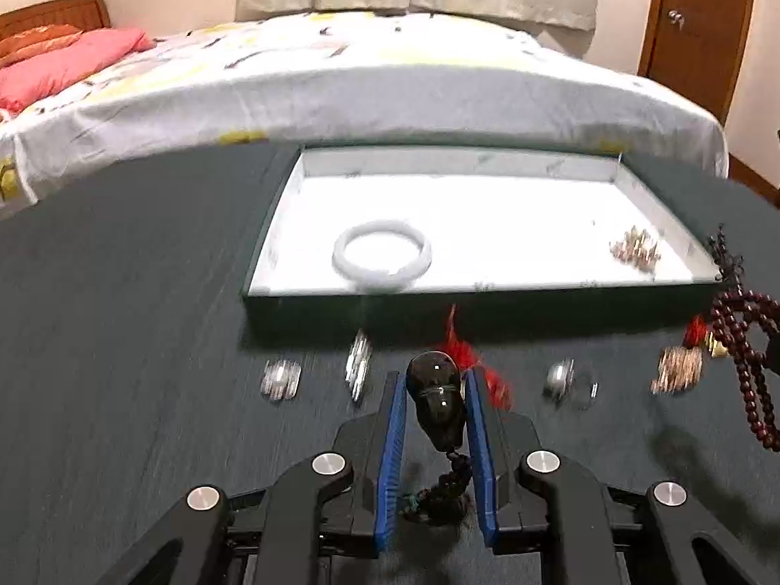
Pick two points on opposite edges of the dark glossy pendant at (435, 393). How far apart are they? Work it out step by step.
Real span ≈ 3.1 cm
Opposite edges: (431, 350), (441, 452)
Span in pixels = √((441 - 431)² + (452 - 350)²) = 102 px
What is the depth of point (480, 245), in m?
0.305
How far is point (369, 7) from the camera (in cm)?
151.5
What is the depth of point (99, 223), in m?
0.317
